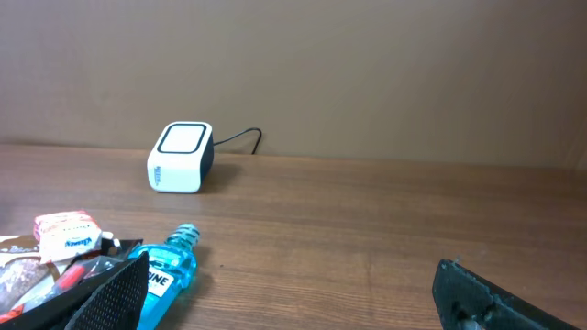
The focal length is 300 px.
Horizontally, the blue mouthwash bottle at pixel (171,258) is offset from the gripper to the left.
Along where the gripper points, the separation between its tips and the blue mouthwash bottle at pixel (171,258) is 16.6 centimeters.
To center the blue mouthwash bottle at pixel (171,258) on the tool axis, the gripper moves 12.4 centimeters left and 14.5 centimeters down.
